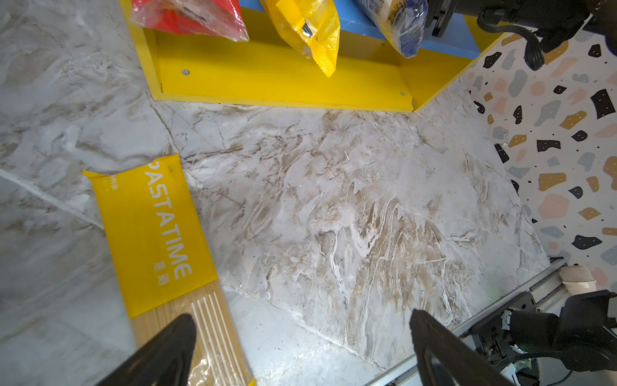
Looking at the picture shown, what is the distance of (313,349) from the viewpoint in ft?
0.888

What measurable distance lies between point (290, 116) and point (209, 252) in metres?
0.235

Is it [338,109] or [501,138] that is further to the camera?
[501,138]

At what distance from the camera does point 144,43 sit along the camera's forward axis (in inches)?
8.77

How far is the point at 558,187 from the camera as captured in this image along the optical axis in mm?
542

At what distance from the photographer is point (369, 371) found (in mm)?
288

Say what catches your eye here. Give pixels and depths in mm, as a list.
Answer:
- loose PASTATIME bag (156,227): 227 mm

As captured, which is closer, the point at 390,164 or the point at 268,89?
the point at 268,89

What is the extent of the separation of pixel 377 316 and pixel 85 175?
0.391 m

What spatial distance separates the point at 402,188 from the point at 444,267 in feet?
0.493

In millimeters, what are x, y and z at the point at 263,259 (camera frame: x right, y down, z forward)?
(-53, 67, 279)

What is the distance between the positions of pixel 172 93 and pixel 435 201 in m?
0.477

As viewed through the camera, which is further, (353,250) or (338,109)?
(338,109)

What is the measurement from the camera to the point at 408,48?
0.252m

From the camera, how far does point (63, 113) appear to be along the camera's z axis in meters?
0.247

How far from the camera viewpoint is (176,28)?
0.559 feet

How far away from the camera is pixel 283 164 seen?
1.084 ft

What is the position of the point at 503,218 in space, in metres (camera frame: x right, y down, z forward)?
(0.458, 0.032, 0.500)
